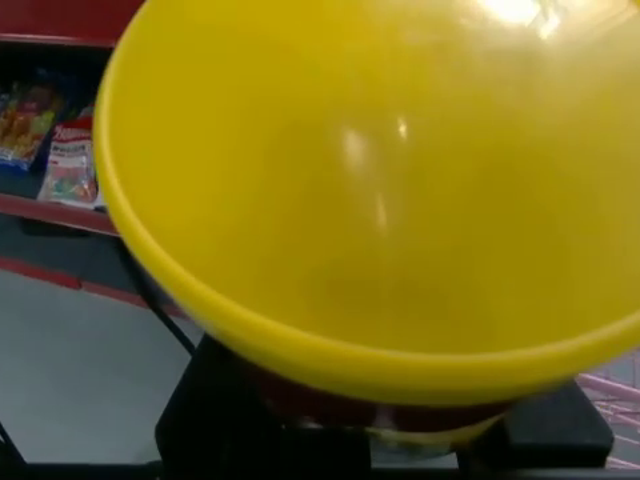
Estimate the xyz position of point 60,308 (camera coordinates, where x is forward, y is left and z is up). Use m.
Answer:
(1.261, 0.746, -0.198)

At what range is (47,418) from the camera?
115.1 centimetres

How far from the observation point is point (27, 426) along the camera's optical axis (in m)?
1.154

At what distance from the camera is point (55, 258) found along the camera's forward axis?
123.4 centimetres

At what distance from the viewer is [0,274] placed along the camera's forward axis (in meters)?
1.357

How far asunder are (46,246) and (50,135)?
550 mm

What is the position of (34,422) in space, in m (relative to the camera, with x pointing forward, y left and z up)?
(1.153, 0.753, -0.480)

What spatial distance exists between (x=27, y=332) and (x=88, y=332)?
207 millimetres

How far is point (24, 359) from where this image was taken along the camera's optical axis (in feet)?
4.036

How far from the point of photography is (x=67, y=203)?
2.515 feet

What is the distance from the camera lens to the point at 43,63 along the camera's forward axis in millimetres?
914

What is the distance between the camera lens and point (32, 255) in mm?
1256

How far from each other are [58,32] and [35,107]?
665 millimetres

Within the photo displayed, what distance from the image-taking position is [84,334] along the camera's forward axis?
1.216 meters

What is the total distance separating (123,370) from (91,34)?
103.9 cm

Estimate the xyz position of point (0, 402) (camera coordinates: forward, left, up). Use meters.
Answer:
(1.197, 0.872, -0.443)

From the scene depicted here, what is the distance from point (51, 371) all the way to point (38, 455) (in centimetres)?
20.7

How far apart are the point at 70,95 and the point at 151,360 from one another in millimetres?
667
